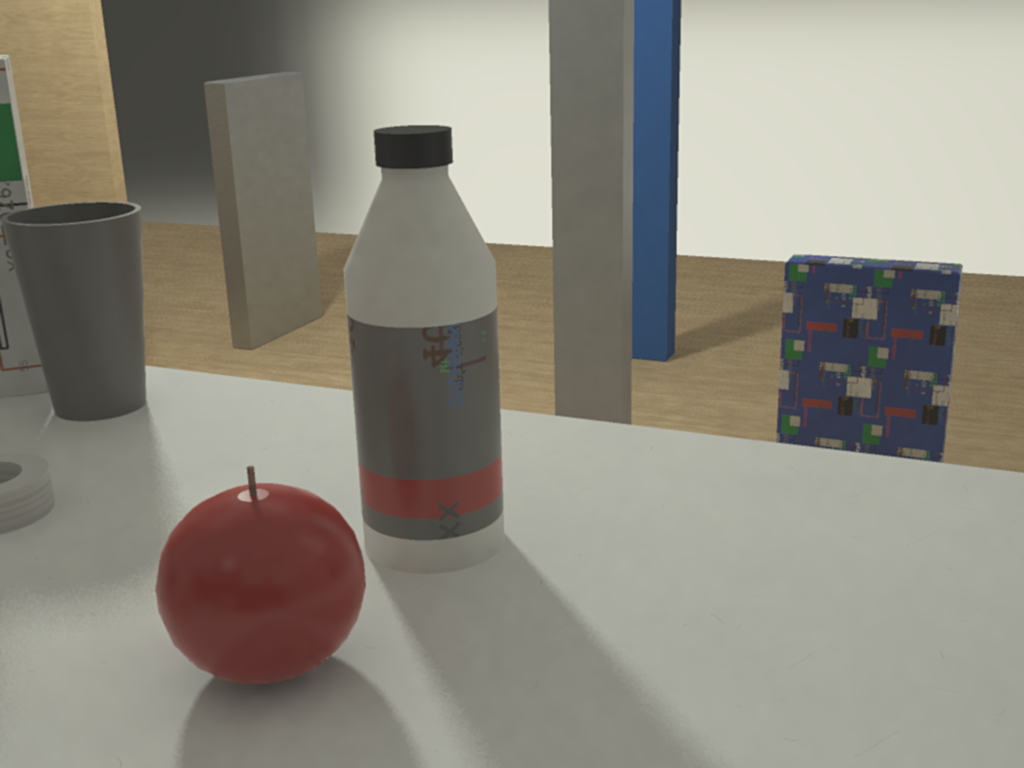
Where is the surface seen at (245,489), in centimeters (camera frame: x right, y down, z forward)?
(-9.1, 3.6, 39.6)

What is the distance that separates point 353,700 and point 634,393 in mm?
3030

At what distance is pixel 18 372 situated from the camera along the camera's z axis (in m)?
0.695

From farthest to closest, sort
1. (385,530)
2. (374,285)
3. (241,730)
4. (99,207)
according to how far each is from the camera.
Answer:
(99,207) → (385,530) → (374,285) → (241,730)

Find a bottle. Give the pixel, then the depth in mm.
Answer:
(424, 364), 443 mm

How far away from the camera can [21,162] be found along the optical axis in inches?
26.22

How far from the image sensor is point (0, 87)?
25.47 inches

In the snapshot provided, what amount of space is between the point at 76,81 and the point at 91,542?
9.570 ft

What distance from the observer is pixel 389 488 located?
46.4cm

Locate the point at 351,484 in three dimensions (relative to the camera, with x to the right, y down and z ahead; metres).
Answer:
(-0.077, 0.048, 0.560)

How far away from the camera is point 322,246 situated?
216.42 inches

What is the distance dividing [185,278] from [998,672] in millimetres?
4839

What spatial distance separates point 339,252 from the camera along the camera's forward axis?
5.358m

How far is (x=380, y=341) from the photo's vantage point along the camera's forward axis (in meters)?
0.444

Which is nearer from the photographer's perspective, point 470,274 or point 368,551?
point 470,274

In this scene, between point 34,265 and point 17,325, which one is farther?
point 17,325

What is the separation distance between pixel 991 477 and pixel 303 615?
0.342m

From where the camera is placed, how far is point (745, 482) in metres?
0.549
